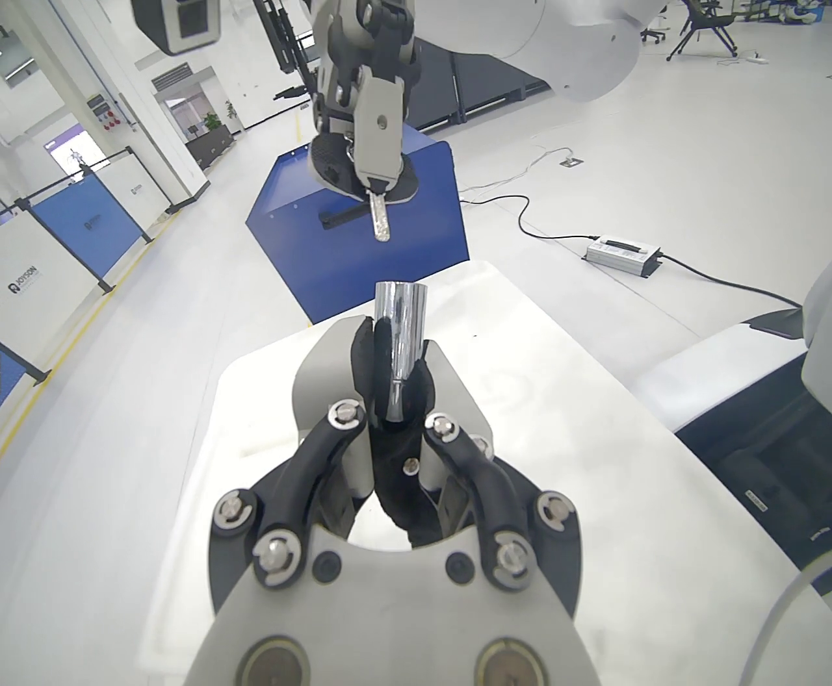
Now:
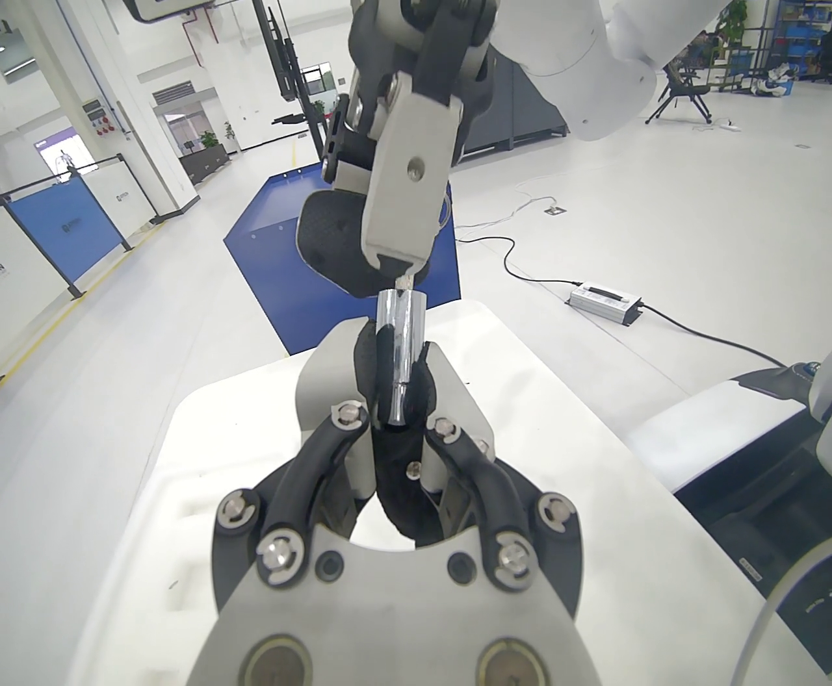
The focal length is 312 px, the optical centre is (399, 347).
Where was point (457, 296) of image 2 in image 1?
[466, 257]
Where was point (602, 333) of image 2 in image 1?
[619, 286]
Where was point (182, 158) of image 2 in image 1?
[188, 144]
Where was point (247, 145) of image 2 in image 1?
[250, 122]
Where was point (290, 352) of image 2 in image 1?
[313, 321]
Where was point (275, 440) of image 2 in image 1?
hidden
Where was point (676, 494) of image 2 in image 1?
[681, 434]
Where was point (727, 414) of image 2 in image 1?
[735, 355]
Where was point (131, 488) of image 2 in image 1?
[182, 458]
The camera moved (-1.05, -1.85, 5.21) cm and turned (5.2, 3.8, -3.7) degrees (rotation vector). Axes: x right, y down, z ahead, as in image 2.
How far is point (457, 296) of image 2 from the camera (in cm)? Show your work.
In image 1: (466, 257)
Lens distortion: small
Without the rotation = (466, 257) rotated by (-5.2, -3.8, 3.7) degrees = (448, 292)
Parallax in x = 448 - 457 = -9 px, too small to triangulate
Depth by eye: about 70.0 cm
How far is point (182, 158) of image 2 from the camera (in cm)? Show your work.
In image 1: (188, 144)
Lens distortion: too large to triangulate
Depth by eye: about 559.4 cm
